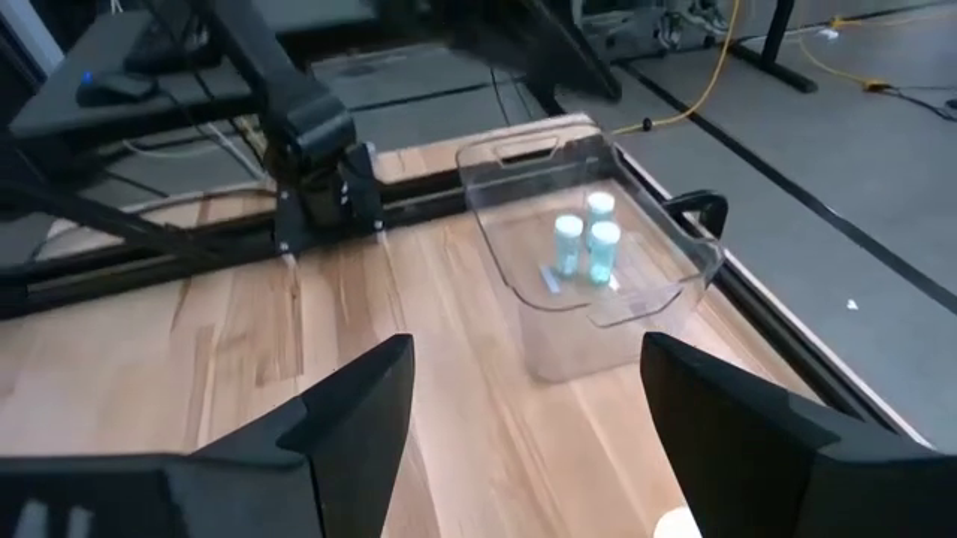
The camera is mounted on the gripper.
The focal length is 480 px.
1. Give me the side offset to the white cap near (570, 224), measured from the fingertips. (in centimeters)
Approximately 7.0 cm right.
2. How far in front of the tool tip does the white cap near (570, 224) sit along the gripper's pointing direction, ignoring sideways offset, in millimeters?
Looks like 363 mm.
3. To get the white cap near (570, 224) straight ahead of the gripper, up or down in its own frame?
You'd move down.
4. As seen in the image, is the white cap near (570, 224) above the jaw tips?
Yes.
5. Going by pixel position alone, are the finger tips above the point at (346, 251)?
No.
